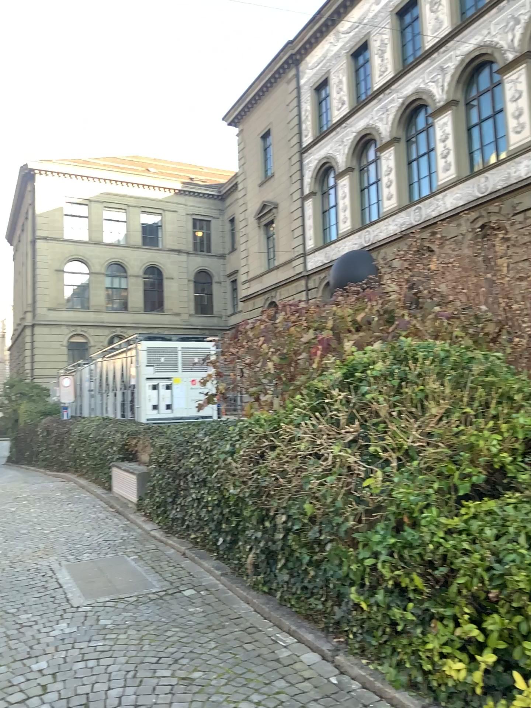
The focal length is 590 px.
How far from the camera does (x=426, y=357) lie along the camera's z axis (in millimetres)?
4121

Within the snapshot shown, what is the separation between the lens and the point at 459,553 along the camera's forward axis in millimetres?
3016

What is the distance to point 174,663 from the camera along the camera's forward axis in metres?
3.64

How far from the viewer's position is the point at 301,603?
417cm

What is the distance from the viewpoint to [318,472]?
4219 mm

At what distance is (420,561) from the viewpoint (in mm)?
3195

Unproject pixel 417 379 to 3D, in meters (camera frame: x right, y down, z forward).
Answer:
(1.04, 0.22, 4.00)

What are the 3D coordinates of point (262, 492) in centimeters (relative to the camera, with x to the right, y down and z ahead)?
(-1, 123, 497)

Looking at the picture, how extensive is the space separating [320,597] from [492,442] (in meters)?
1.60

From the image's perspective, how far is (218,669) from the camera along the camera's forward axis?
3.56 meters

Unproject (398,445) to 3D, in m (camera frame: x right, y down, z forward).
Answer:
(0.87, 0.64, 3.81)

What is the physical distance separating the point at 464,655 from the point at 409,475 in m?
0.99

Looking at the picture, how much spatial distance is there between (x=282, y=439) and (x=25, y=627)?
2331 mm

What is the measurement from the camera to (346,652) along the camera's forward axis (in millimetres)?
3600

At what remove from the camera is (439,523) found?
126 inches
